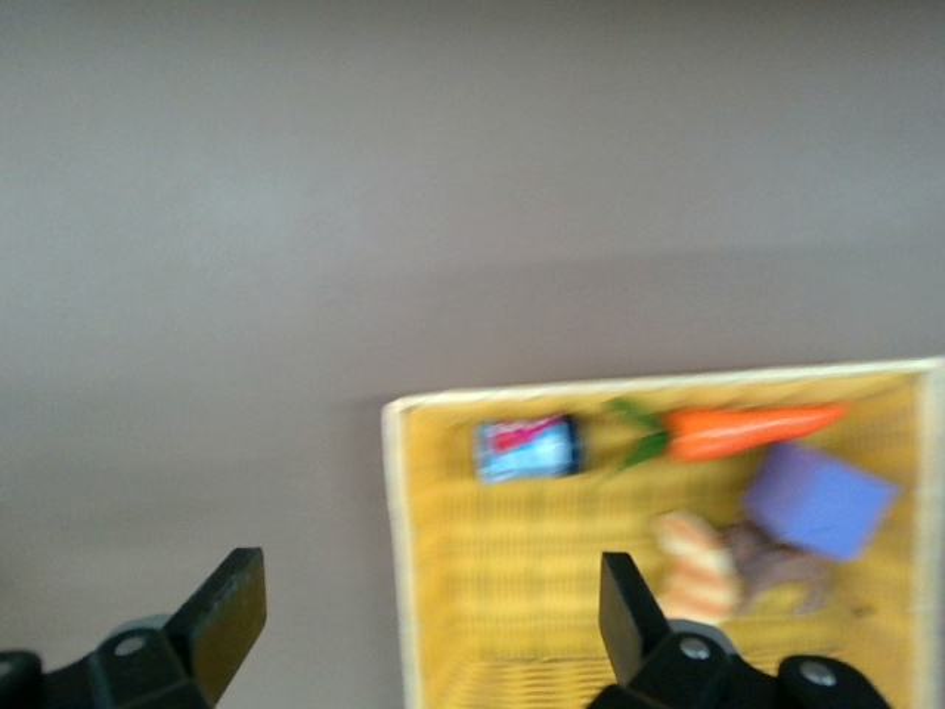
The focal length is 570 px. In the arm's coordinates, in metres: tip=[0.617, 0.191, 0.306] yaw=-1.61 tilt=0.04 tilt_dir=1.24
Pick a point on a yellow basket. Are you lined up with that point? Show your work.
Yellow basket: pixel (442, 590)
Where the gripper would land: (471, 406)
Offset right in the picture ≈ -0.028 m
Offset up in the picture ≈ -0.162 m
Picture right, in the arm's axes = (cos(yaw), sin(yaw)) = (cos(-1.61), sin(-1.61)) = (-0.039, -0.999)
Picture up, in the arm's axes = (-sin(yaw), cos(yaw)) = (0.999, -0.039)
Move = offset right × picture right + offset up × picture up = -0.028 × (-0.039, -0.999) + (-0.162) × (0.999, -0.039) = (-0.161, 0.034) m
New position = tip + move = (0.617, 0.191) + (-0.161, 0.034) = (0.456, 0.225) m
Length of the move = √((-0.161)² + 0.034²) = 0.165 m
Lined up (within 0.02 m)? 0.165 ≥ 0.02, so no
